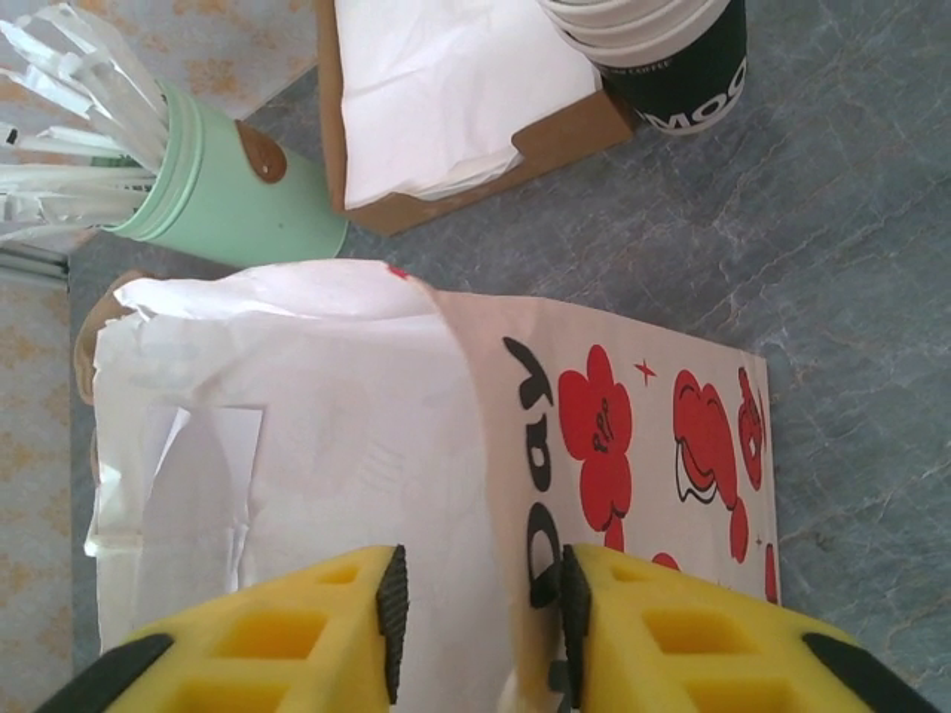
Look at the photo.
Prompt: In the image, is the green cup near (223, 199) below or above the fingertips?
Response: above

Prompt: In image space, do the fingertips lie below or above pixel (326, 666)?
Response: above

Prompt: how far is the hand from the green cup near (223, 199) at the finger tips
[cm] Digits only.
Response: 37.6

